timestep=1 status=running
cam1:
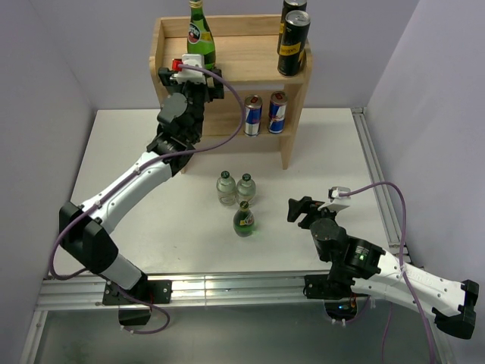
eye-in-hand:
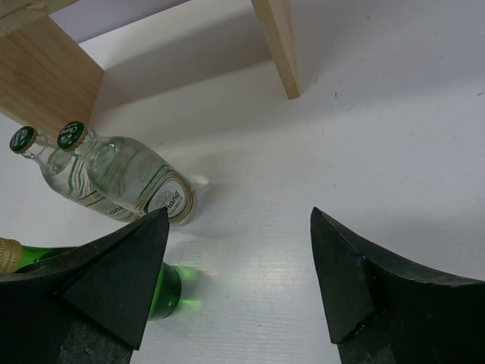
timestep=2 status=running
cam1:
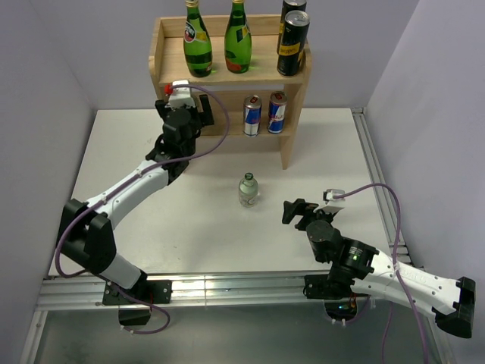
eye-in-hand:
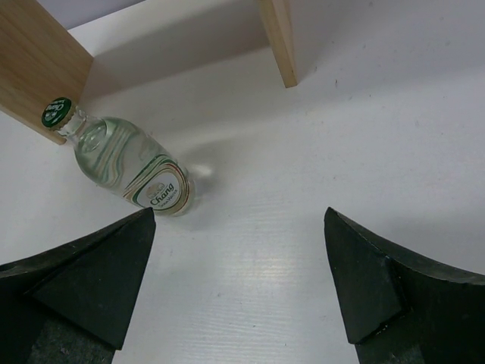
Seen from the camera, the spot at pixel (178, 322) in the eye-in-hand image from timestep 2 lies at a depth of 0.29 m.
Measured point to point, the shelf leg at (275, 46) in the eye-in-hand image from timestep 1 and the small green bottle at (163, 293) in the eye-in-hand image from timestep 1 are 0.28 m apart.
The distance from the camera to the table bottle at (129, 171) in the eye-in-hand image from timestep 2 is 0.26 m.
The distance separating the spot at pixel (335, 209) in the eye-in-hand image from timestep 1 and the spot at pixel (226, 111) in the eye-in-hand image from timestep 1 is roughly 0.21 m.
